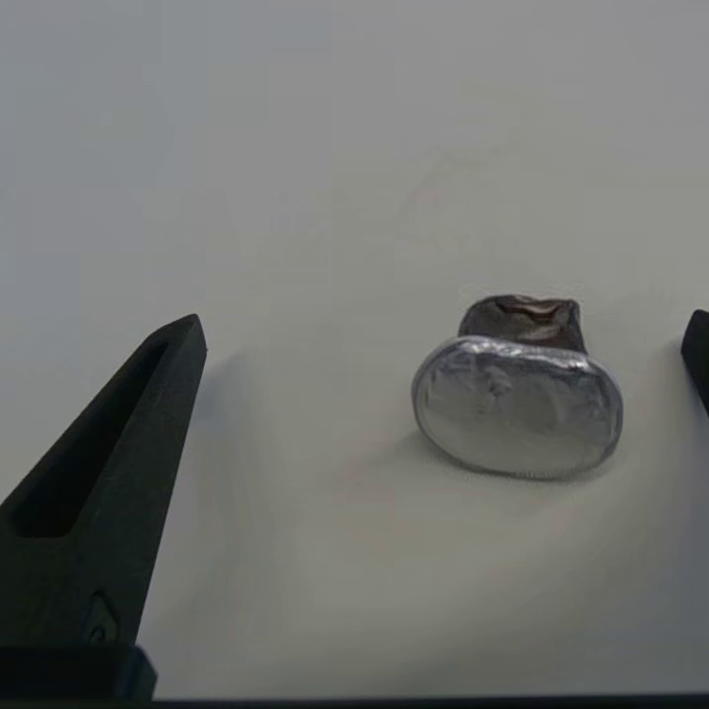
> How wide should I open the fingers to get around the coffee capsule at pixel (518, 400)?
roughly 34 millimetres
